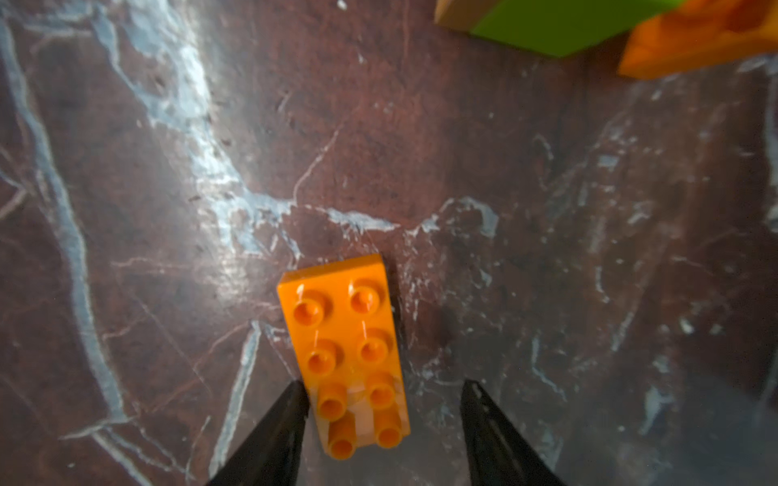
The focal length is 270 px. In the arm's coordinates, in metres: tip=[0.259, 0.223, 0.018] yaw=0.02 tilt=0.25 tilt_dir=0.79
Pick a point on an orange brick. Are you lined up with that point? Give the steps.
Orange brick: pixel (345, 337)
Where the gripper would land: (384, 394)
Error right in the image ≈ -0.012 m
Error up in the image ≈ 0.025 m
Image right, in the arm's axes = (cos(yaw), sin(yaw)) = (cos(0.02), sin(0.02)) = (1.000, 0.020)
Image up, in the arm's axes = (-sin(yaw), cos(yaw)) = (-0.020, 1.000)
Move = error right × image right + error up × image up = -0.012 × (1.000, 0.020) + 0.025 × (-0.020, 1.000) = (-0.013, 0.025) m
Goal = tip + move = (0.259, 0.223) + (-0.013, 0.025) = (0.246, 0.248) m
Distance to move = √((-0.013)² + 0.025²) = 0.028 m
Lined up (within 0.02 m)? 0.028 ≥ 0.02, so no
